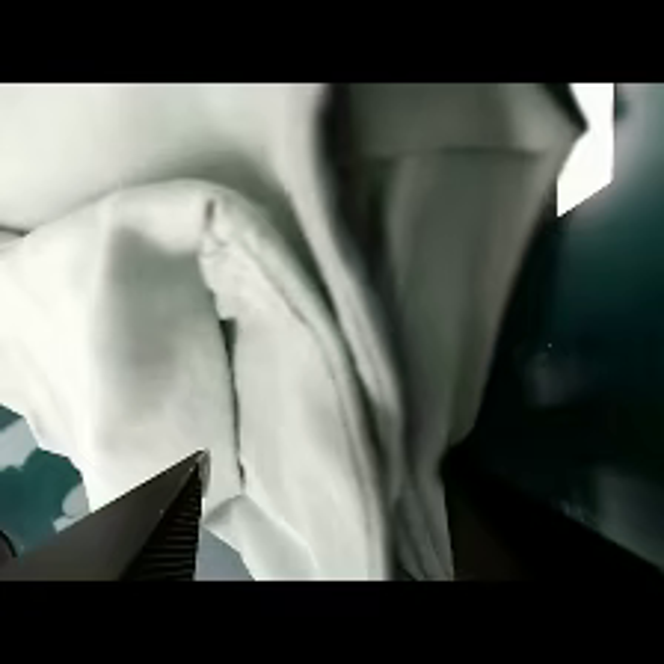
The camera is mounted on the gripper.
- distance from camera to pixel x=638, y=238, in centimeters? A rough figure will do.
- 13 cm.
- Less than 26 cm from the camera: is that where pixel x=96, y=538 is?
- Yes.
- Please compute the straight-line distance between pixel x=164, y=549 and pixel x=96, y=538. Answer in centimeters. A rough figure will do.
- 2 cm.
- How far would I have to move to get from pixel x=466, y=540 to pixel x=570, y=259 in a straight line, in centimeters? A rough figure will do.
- 6 cm.
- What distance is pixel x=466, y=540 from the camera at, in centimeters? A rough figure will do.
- 14 cm.
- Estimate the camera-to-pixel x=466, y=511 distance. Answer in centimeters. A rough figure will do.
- 14 cm.
